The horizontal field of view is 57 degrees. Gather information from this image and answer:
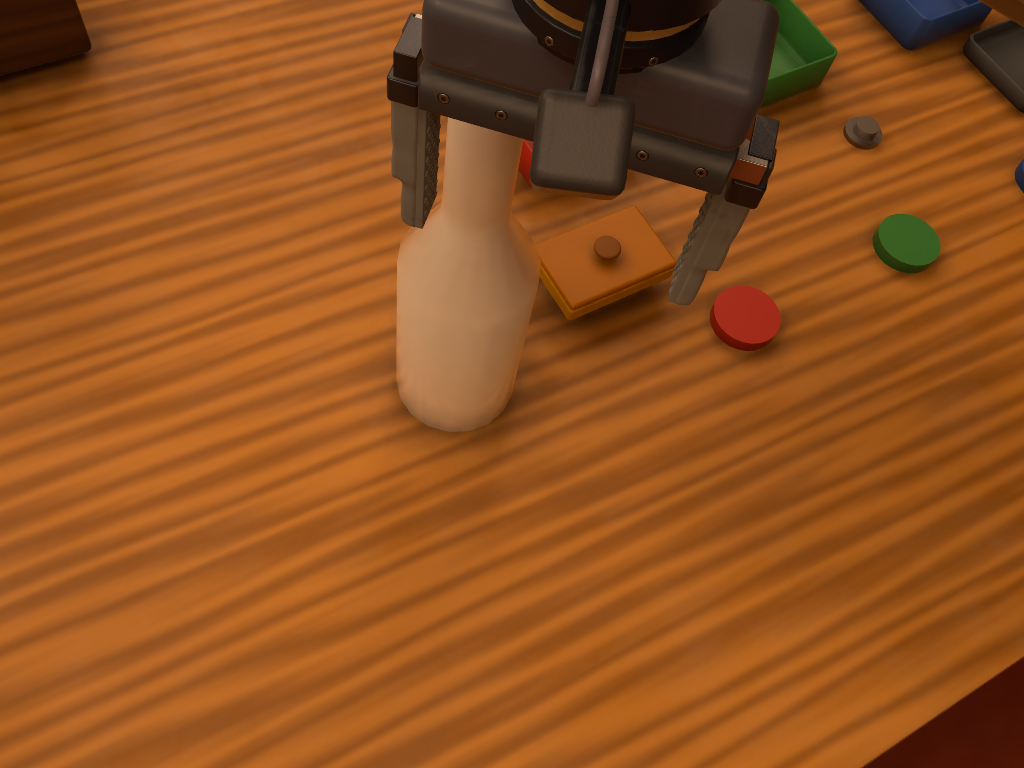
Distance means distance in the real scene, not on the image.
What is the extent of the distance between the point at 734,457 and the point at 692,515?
0.061m

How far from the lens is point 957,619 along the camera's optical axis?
2.236ft

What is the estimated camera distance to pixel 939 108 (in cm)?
92.7

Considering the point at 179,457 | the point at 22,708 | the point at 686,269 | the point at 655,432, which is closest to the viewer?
the point at 686,269

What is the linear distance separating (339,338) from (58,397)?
0.205m

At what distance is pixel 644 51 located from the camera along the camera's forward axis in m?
0.281

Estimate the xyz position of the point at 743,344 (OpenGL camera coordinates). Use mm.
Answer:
(186, 32, -761)

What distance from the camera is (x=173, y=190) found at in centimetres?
78.0

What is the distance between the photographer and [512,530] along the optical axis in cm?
67.6

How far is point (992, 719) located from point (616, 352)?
1.085 m

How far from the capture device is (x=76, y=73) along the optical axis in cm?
82.7

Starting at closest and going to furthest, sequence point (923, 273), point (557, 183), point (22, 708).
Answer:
point (557, 183), point (22, 708), point (923, 273)

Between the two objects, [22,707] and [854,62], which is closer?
[22,707]

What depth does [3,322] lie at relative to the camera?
0.707 meters

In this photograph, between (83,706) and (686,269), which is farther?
(83,706)

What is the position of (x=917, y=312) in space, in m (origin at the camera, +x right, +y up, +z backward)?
(0.346, 0.061, -0.807)

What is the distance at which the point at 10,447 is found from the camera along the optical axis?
2.176 feet

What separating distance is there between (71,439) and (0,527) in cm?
7.4

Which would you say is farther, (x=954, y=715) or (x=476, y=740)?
(x=954, y=715)

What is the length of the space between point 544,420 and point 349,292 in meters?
0.187

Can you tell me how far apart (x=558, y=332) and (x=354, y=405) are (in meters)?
0.173

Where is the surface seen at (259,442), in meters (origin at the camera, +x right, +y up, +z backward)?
(-0.183, -0.042, -0.686)

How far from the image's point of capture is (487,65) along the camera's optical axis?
0.307 meters
